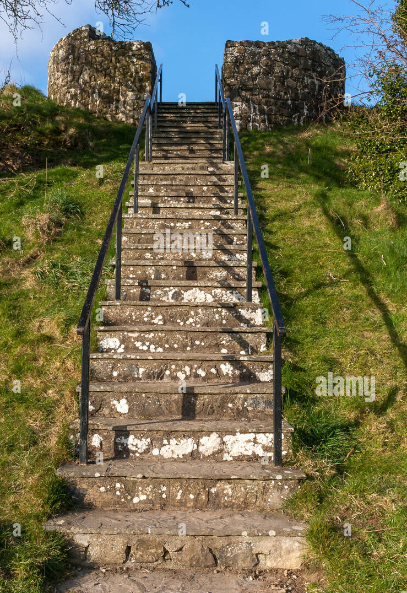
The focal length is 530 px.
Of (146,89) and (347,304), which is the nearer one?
(347,304)

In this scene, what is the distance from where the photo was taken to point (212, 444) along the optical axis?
12.1ft

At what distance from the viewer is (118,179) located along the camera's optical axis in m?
7.47

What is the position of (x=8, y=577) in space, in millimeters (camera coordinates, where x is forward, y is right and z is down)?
(2754, -1001, 1438)

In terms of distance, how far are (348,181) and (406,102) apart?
53.7 inches

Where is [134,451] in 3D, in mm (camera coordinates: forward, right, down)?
(3680, -479, 1061)

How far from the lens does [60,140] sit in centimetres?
865

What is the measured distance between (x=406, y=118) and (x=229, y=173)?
9.59 feet

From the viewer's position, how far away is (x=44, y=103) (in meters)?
9.90

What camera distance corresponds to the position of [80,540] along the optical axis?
3044mm

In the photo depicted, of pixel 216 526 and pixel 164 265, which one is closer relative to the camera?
pixel 216 526

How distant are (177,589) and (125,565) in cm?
36

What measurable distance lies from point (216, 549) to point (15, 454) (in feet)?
4.72

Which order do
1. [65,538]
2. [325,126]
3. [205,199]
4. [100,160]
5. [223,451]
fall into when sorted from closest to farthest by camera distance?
[65,538], [223,451], [205,199], [100,160], [325,126]

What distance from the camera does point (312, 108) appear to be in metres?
10.6

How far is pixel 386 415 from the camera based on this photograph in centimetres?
400

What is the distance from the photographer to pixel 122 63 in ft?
34.1

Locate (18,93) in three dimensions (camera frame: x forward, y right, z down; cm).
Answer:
(1006, -363, -398)

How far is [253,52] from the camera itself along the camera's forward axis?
10280 millimetres

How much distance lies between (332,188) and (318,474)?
497cm

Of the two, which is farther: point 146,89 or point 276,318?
point 146,89

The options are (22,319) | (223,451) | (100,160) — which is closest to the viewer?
(223,451)

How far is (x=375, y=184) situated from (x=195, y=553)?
5996mm
